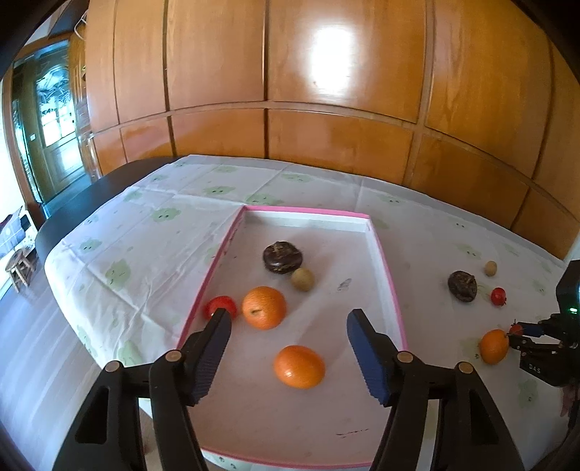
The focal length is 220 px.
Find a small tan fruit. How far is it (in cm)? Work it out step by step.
Position in the image: (303, 278)
Edges: (293, 272), (312, 286)
Apparent span = √((312 - 293)² + (286 - 272)²) = 24 px
Physical span ≈ 2.6 cm
Distance = focal length × physical span / apparent span = 220 × 2.6 / 24 = 23.8 cm
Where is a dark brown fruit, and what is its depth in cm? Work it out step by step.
Position in the image: (282, 257)
Edges: (262, 257), (302, 257)
Apparent span = 302 - 262 = 40 px
Physical span ≈ 4.4 cm
Distance = focal length × physical span / apparent span = 220 × 4.4 / 40 = 24.2 cm
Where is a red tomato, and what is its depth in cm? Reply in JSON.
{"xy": [222, 301], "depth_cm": 19.8}
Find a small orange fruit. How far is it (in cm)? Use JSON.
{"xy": [299, 367], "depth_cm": 14.6}
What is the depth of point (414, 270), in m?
0.270
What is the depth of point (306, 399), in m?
0.152
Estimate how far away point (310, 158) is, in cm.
54.3
